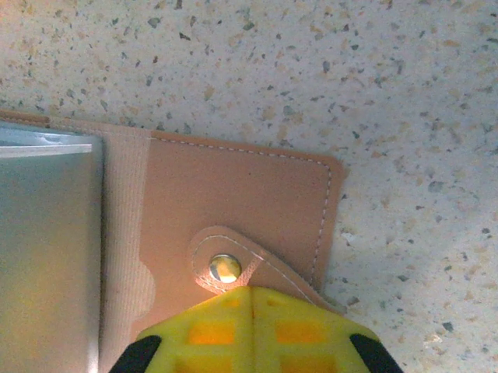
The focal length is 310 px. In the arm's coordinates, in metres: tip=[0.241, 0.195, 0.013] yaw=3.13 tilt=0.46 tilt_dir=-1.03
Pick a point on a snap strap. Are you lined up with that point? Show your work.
Snap strap: pixel (226, 268)
Where the gripper would land: (258, 296)
Error right in the picture ≈ -0.009 m
Error up in the picture ≈ 0.010 m
Picture right, in the arm's axes = (cos(yaw), sin(yaw)) = (cos(3.13), sin(3.13)) = (-1.000, 0.012)
Picture up, in the arm's axes = (-sin(yaw), cos(yaw)) = (-0.012, -1.000)
Move = error right × picture right + error up × picture up = -0.009 × (-1.000, 0.012) + 0.010 × (-0.012, -1.000) = (0.009, -0.010) m
Target = tip + move = (0.241, 0.195) + (0.009, -0.010) = (0.250, 0.185) m
Distance to move = √(0.009² + (-0.010)²) = 0.013 m
Lined up (within 0.02 m)? 0.013 < 0.02, so yes
